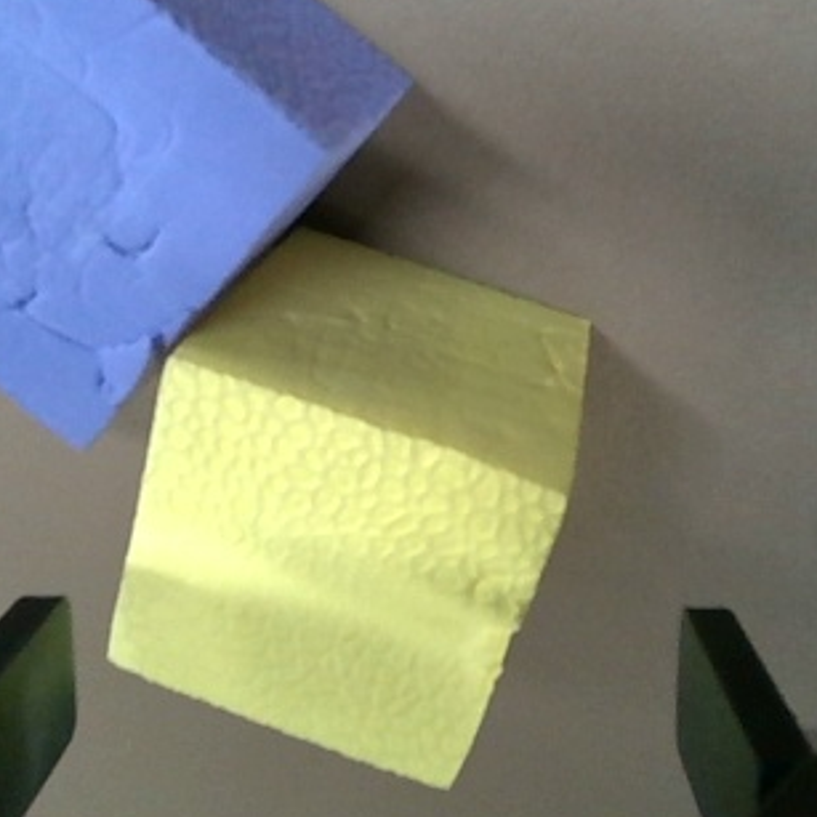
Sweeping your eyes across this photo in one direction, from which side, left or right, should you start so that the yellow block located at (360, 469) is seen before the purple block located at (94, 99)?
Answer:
right
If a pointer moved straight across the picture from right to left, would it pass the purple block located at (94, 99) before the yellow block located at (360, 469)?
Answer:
no
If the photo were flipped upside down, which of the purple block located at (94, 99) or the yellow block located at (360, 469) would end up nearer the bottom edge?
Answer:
the purple block
